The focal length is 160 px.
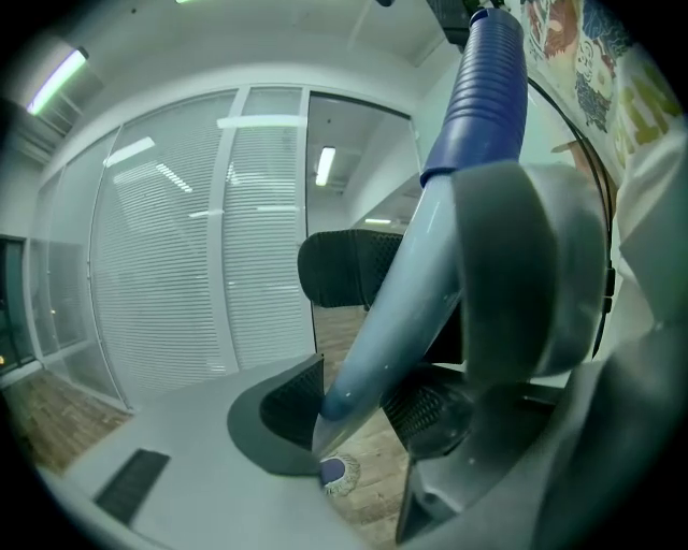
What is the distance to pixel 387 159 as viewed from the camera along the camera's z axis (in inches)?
92.66

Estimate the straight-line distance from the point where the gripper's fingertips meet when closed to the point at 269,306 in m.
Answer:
0.842

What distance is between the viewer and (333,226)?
14.462ft

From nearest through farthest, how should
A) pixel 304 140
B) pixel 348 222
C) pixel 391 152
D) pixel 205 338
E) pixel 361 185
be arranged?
pixel 205 338
pixel 304 140
pixel 391 152
pixel 361 185
pixel 348 222

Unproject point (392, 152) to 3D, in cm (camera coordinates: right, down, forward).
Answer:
(70.7, -194.4, 217.0)

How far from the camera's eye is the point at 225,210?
72.6 cm

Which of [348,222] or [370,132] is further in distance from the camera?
[348,222]

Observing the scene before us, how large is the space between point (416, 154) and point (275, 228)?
1318 mm

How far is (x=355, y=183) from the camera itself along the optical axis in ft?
12.387

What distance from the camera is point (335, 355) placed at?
6.828 ft

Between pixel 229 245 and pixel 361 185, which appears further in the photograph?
pixel 361 185

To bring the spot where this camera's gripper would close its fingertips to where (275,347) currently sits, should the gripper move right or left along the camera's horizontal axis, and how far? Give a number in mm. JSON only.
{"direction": "left", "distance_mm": 419}

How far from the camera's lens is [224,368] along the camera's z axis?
730 mm

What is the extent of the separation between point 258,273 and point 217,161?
0.727 metres

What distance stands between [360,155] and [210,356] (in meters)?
4.188

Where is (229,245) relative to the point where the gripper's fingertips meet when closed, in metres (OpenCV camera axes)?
(-0.638, -0.207, 0.634)

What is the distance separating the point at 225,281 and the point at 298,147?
89.5 cm

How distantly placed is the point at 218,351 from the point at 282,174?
1.081 meters

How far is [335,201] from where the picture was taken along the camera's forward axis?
173.48 inches

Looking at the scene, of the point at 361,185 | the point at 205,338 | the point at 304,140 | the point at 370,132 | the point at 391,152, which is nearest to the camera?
the point at 205,338

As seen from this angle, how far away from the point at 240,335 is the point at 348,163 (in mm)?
4115

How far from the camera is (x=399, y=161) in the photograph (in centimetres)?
208.2

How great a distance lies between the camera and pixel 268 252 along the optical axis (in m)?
0.812

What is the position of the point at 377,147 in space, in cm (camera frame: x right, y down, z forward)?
(55.0, -236.2, 254.8)

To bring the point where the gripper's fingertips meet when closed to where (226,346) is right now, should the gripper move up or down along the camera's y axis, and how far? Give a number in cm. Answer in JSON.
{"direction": "down", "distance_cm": 35.2}

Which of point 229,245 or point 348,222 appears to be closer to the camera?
point 229,245

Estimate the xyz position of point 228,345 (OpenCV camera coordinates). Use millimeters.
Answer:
(-668, 398, 742)
